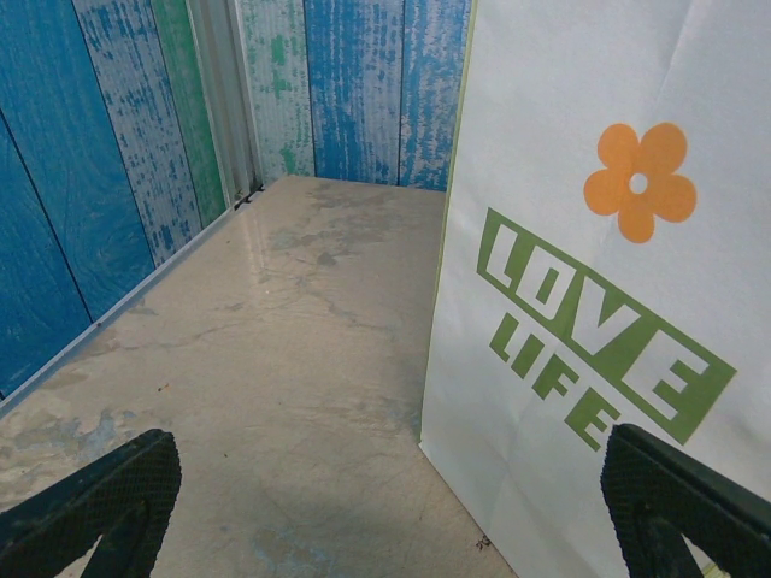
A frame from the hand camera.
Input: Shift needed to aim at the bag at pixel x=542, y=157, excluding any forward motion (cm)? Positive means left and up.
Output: (-4, 5)
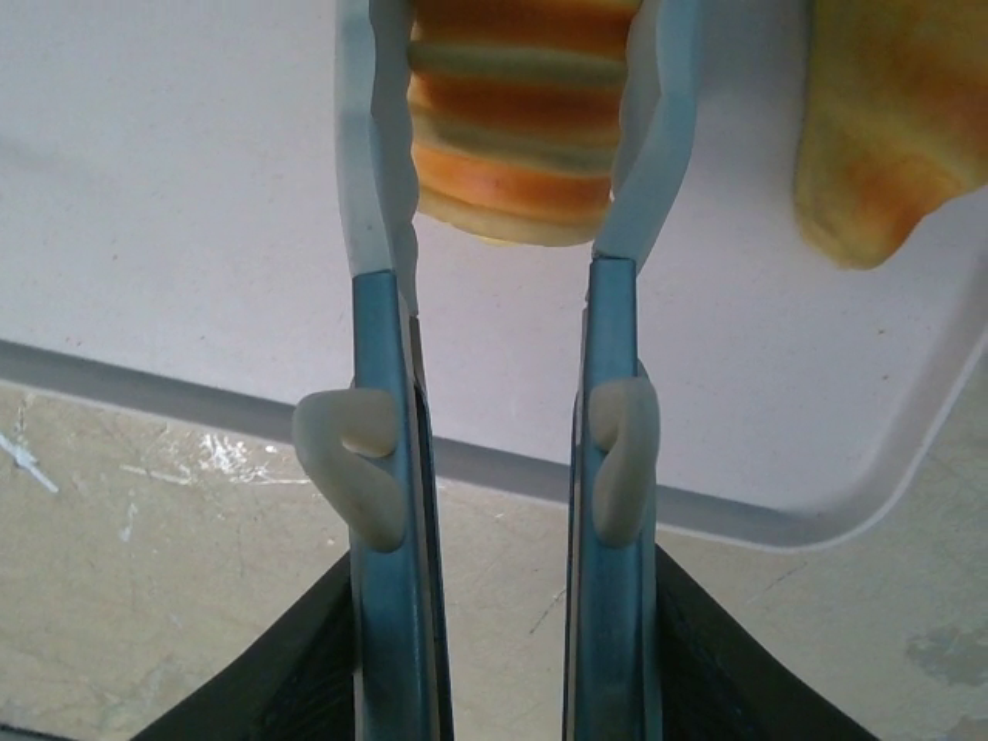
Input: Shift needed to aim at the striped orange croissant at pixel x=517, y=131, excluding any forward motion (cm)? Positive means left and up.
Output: (0, 6)
